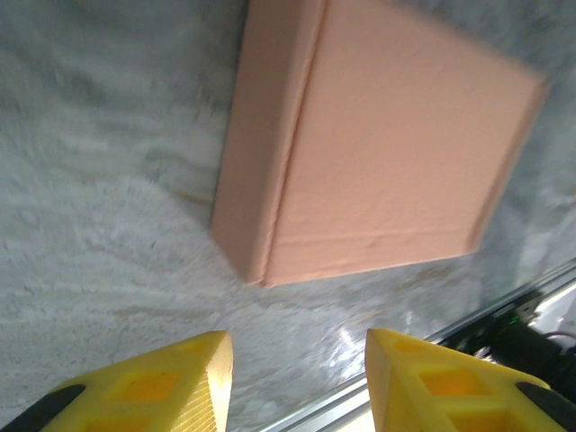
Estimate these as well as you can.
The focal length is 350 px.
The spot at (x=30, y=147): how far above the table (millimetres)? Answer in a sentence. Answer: It's 0 millimeters up.
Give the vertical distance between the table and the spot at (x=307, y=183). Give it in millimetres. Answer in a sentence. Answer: It's 43 millimeters up.
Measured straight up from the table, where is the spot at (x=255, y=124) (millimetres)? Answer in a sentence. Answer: Its height is 24 millimeters.
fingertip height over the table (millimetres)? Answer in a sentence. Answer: The drop is 80 millimeters.
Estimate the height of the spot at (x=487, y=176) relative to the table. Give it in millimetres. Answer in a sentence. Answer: It's 43 millimeters up.
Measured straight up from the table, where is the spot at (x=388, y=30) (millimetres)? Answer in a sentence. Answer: Its height is 43 millimeters.
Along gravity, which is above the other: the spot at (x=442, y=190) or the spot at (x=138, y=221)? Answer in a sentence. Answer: The spot at (x=442, y=190) is higher.
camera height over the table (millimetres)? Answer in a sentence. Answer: The camera is at 134 millimeters.
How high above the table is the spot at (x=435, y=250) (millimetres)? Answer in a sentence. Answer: It's 43 millimeters up.
